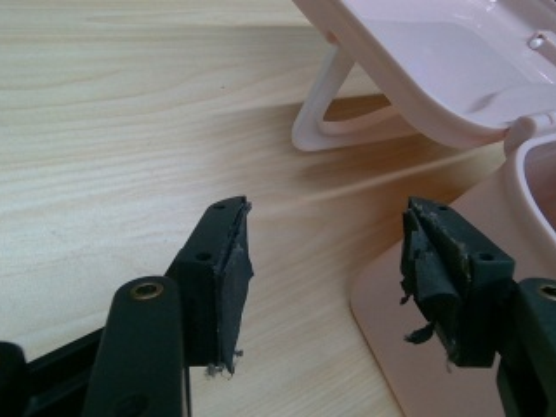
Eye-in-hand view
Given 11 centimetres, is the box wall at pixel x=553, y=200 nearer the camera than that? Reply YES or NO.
NO

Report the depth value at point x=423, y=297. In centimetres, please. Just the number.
7.9

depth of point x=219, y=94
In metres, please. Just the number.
0.263

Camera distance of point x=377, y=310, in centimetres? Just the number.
19.3

